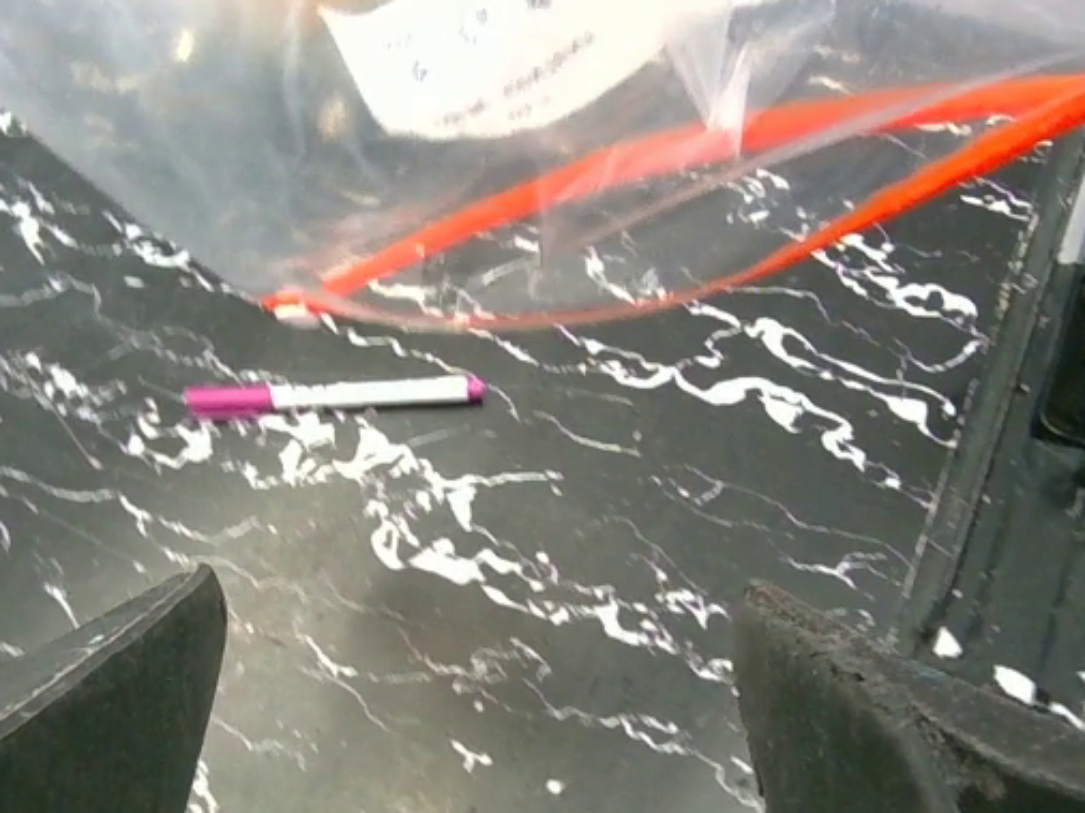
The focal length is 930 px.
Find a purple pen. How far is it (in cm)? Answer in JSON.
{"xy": [245, 400], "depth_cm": 44.0}
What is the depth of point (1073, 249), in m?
0.504
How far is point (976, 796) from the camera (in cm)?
7.3
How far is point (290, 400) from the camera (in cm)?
44.3
